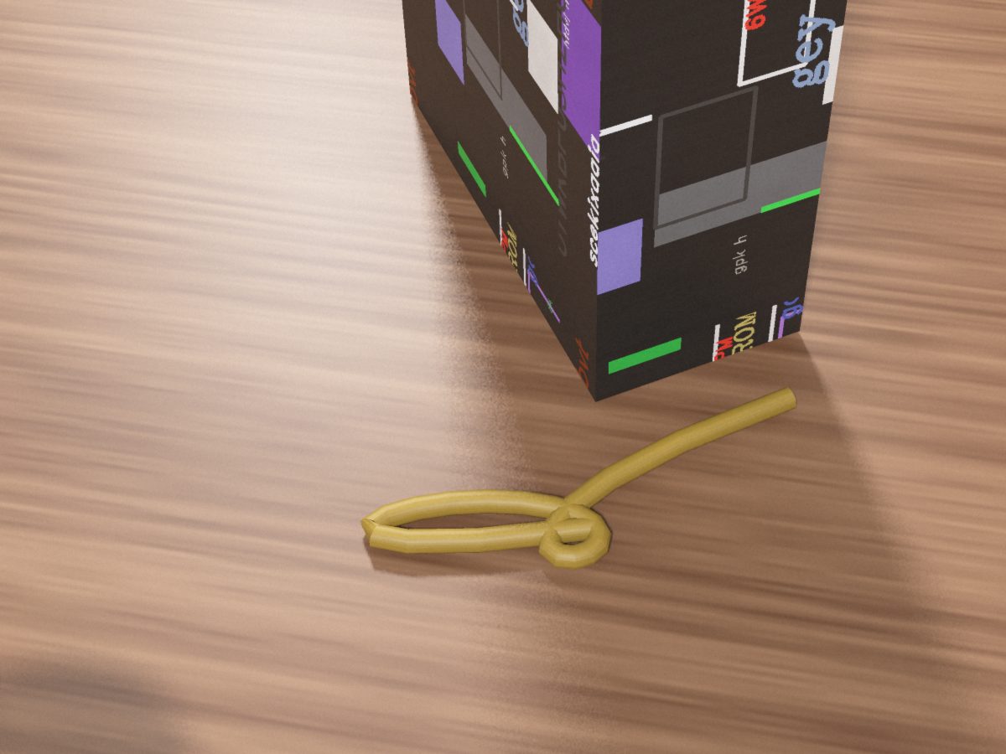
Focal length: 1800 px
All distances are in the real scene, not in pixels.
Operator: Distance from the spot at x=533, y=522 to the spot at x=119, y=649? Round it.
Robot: Roughly 11 centimeters.
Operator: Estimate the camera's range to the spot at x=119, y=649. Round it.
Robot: Roughly 45 centimeters.
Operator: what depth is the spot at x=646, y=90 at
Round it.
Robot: Roughly 42 centimeters.
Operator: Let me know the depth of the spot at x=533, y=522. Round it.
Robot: Roughly 46 centimeters.
